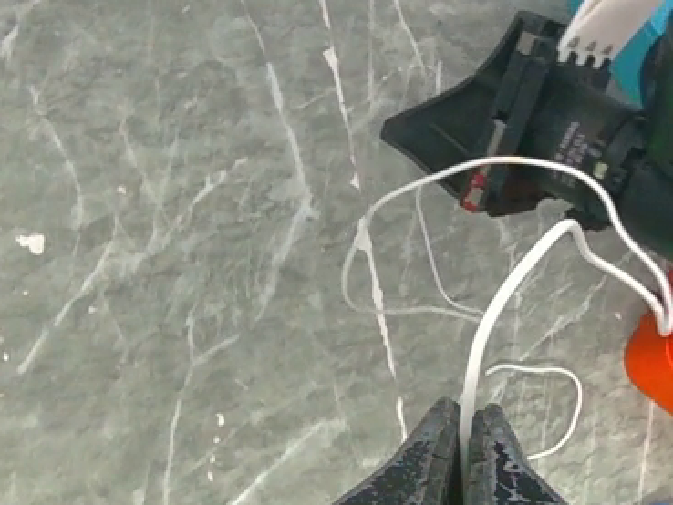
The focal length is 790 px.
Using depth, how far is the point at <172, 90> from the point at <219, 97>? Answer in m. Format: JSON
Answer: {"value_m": 0.027}
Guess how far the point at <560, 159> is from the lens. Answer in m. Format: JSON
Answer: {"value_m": 0.373}
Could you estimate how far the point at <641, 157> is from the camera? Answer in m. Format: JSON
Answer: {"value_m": 0.350}
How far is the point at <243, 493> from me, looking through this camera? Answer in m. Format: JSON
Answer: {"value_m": 0.439}
